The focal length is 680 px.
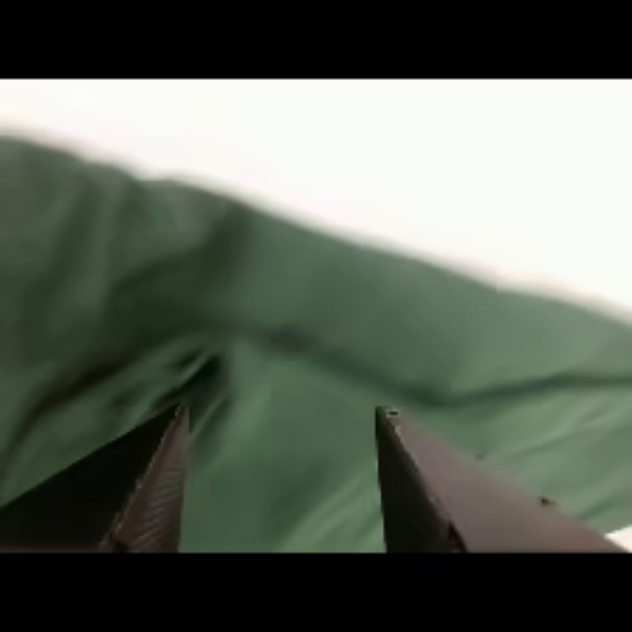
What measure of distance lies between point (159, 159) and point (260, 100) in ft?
0.128

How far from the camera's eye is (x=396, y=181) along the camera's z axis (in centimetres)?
26.4

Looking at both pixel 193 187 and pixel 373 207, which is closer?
pixel 193 187

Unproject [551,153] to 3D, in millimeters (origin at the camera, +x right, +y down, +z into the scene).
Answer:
(128, -86, 337)

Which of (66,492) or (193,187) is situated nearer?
(66,492)

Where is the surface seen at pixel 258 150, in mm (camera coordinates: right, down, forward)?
(-11, -56, 215)

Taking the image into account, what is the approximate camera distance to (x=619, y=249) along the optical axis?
0.413 meters

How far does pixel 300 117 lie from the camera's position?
8.73 inches

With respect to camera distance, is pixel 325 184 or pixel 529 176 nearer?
pixel 325 184

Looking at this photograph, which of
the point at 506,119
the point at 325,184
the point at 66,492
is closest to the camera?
the point at 66,492

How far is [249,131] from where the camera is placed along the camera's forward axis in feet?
0.689

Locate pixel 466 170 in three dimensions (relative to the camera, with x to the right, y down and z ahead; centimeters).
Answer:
(7.4, -6.7, 29.2)

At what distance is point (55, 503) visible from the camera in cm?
7.7

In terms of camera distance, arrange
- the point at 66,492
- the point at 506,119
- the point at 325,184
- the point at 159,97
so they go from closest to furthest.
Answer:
the point at 66,492 < the point at 159,97 < the point at 325,184 < the point at 506,119

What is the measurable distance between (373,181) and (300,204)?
0.124 ft

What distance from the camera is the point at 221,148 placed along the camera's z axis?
0.205m

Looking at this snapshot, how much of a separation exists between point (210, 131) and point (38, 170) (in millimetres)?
52

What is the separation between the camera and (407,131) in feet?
0.854

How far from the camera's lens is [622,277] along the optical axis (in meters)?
0.426

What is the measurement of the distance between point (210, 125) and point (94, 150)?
36mm

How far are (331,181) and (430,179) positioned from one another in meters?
0.057

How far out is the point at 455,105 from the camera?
0.274 metres
